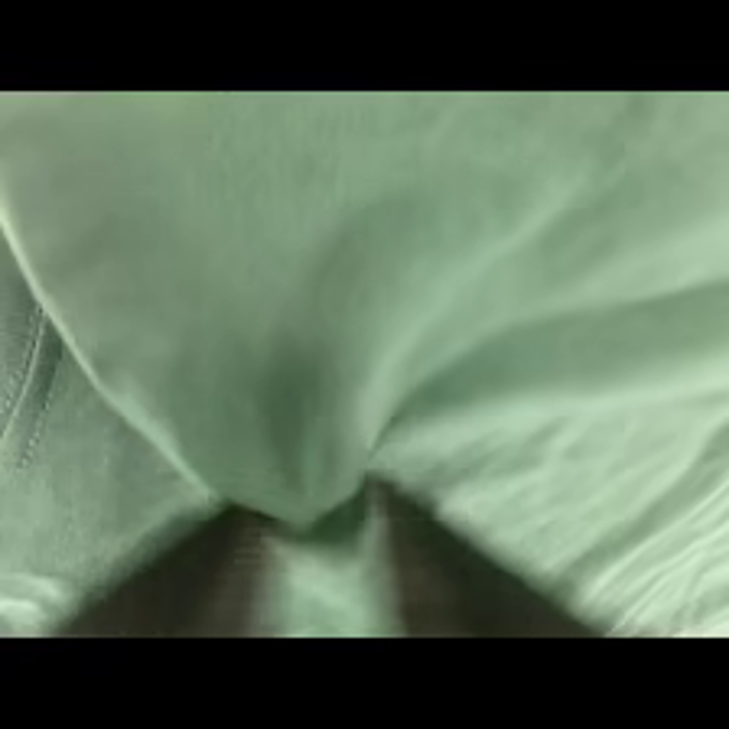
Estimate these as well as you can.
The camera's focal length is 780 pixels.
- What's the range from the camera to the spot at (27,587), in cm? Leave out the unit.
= 19.4
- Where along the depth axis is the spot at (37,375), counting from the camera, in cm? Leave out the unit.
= 16.4
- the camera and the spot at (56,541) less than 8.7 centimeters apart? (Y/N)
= N
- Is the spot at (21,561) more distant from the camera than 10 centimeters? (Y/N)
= Y
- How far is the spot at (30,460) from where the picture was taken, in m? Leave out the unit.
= 0.174
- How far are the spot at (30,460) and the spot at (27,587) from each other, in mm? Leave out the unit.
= 40
